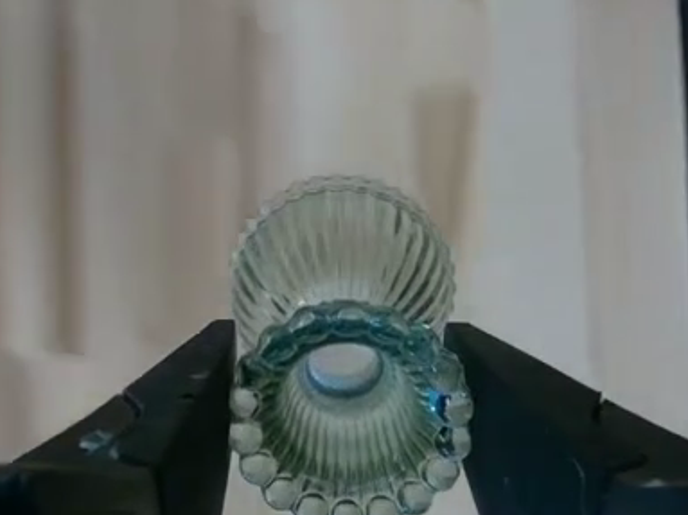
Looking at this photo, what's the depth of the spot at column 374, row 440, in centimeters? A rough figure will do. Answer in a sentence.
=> The spot at column 374, row 440 lies at roughly 10 cm from the camera.
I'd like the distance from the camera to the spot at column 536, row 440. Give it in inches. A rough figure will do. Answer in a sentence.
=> From the viewpoint of this photo, the spot at column 536, row 440 is 3 in away.
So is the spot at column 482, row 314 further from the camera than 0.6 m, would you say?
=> No
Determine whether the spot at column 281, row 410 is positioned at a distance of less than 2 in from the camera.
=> No
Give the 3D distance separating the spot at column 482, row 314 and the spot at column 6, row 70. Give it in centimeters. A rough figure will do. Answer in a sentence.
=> In the real scene, the spot at column 482, row 314 and the spot at column 6, row 70 are separated by 29 cm, point to point.
